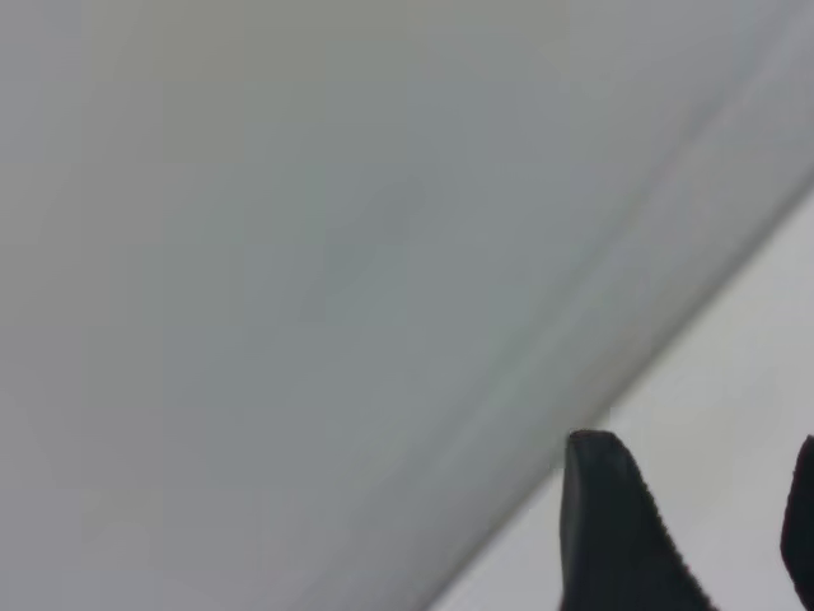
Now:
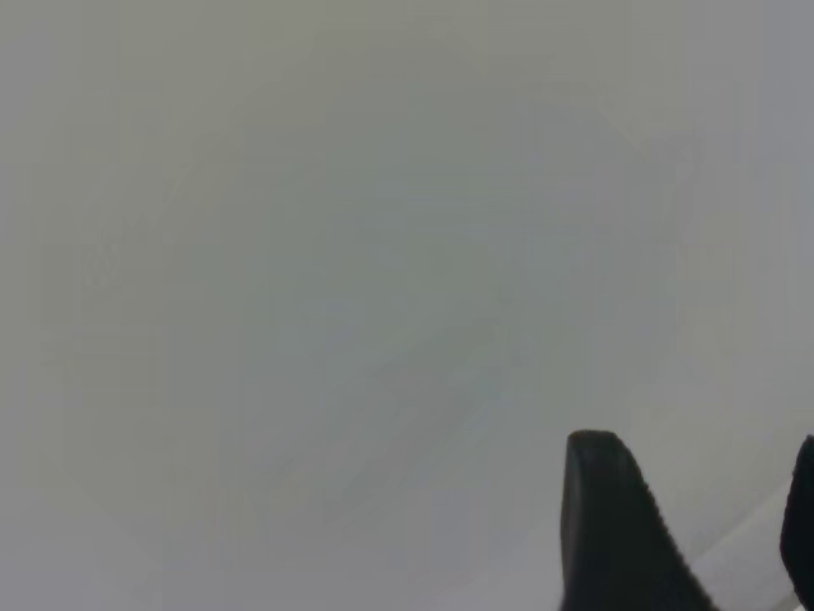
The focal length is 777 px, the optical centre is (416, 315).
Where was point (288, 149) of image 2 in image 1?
out of view
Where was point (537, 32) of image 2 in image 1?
out of view
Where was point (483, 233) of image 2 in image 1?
out of view
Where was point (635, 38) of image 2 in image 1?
out of view
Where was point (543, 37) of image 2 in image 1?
out of view
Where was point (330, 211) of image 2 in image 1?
out of view
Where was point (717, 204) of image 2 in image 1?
out of view
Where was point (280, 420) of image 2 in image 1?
out of view
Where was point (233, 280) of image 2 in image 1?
out of view
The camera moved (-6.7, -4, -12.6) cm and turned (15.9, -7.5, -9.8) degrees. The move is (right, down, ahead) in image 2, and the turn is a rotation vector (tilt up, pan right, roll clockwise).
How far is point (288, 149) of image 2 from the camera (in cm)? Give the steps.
Same point in image 1: out of view, so can't triangulate
Depth ~ 29.0 cm
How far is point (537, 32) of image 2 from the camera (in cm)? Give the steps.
Same point in image 1: out of view, so can't triangulate
Depth ~ 31.1 cm
